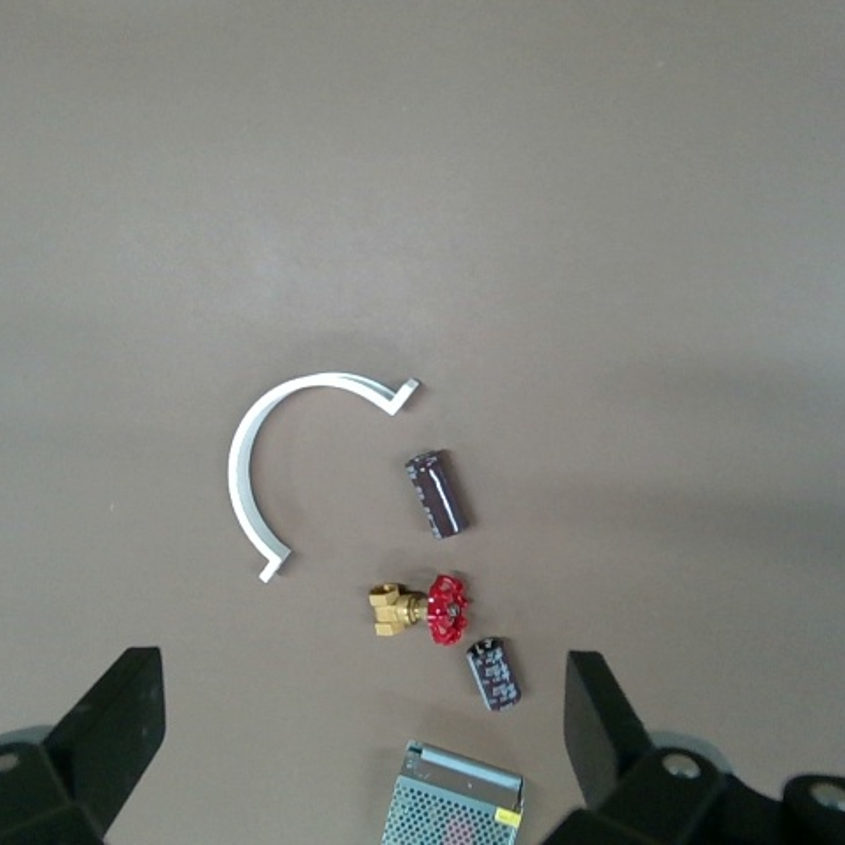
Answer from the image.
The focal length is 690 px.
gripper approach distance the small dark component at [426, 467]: 34.4cm.
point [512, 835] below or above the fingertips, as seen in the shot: Below.
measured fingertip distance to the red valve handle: 34.7cm.
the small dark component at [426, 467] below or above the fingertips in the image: Above.
